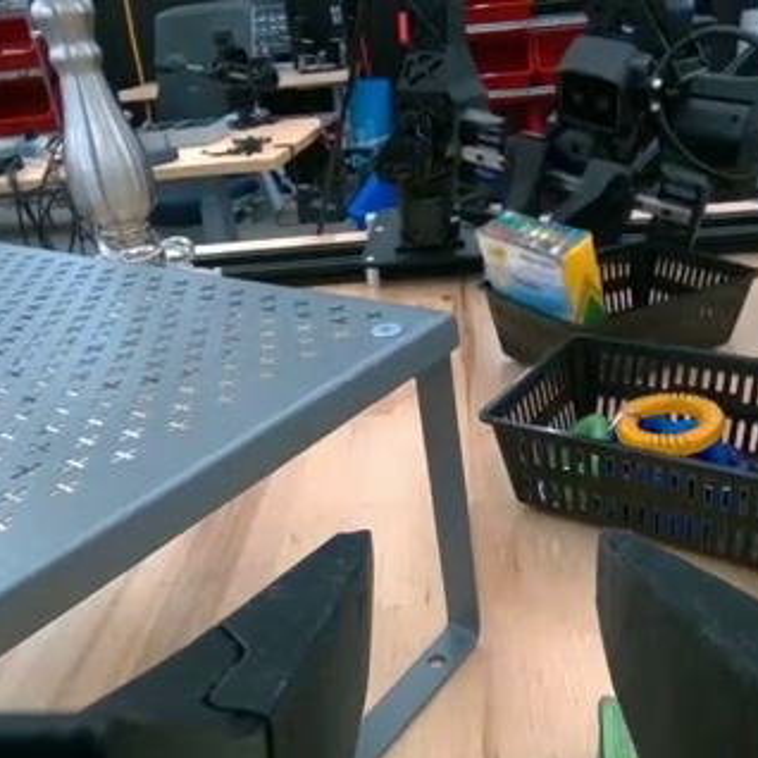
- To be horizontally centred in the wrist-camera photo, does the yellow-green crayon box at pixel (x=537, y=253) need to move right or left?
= left
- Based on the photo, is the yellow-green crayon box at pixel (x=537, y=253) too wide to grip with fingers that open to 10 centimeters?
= No.
